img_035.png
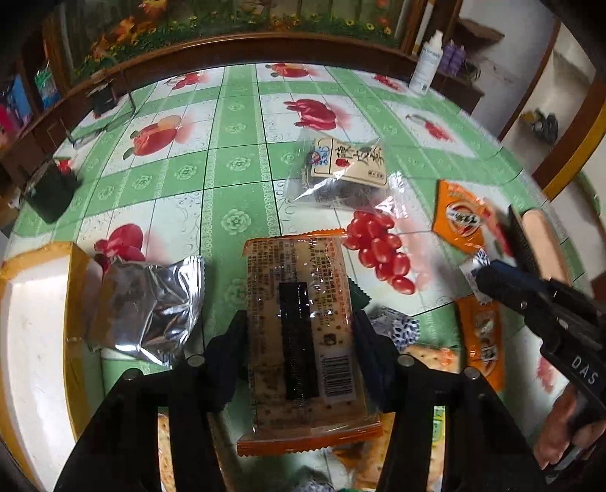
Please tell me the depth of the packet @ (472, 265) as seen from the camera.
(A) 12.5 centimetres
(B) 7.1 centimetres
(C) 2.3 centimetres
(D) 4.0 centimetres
(A)
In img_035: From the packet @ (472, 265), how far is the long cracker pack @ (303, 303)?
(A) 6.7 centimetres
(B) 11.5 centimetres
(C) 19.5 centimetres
(B)
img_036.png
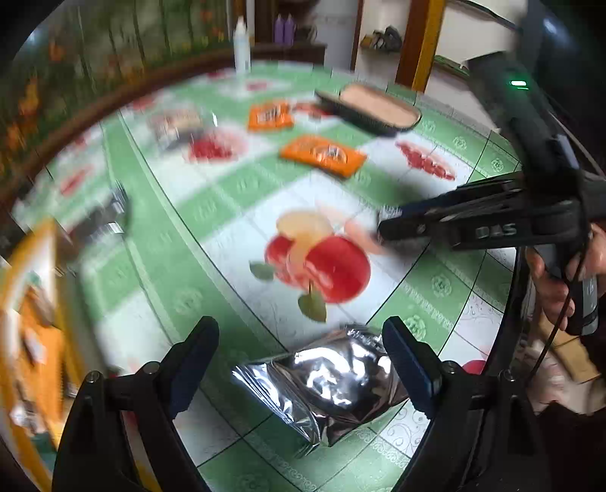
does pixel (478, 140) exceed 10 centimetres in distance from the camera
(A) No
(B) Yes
(B)
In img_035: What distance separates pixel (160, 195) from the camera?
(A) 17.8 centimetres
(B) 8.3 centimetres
(A)
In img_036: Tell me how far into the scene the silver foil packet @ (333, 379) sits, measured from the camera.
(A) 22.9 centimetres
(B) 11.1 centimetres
(B)
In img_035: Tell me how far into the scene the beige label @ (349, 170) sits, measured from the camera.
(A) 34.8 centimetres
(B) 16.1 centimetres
(B)
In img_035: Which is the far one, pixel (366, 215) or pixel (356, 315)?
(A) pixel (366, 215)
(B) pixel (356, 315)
(A)
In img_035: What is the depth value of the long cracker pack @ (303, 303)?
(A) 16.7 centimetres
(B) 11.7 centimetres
(B)
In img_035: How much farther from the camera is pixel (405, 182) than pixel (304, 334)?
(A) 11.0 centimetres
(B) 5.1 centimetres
(A)
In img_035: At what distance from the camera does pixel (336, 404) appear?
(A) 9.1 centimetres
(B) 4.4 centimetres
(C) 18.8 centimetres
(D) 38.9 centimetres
(A)
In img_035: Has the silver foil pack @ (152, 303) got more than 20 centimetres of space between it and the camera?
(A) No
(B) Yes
(A)
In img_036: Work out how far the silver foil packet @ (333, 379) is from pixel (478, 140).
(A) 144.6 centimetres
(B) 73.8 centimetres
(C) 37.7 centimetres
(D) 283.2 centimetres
(C)
